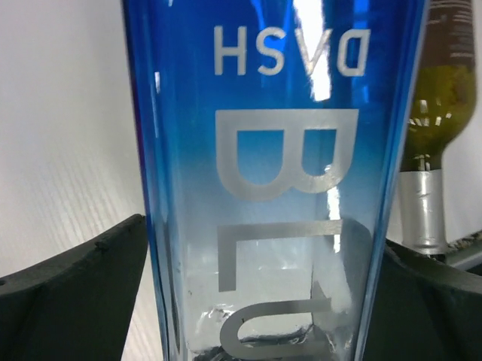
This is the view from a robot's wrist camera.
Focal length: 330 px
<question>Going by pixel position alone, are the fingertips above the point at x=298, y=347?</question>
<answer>yes</answer>
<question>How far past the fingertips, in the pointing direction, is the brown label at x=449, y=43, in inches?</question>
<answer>4.4 inches</answer>
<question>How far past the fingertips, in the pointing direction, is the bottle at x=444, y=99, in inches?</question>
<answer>3.6 inches</answer>
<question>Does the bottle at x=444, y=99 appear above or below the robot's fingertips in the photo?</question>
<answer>above</answer>
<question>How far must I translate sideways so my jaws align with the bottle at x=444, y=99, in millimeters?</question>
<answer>132 millimeters right</answer>
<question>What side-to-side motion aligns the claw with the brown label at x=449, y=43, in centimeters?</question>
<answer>13.1 centimeters right</answer>
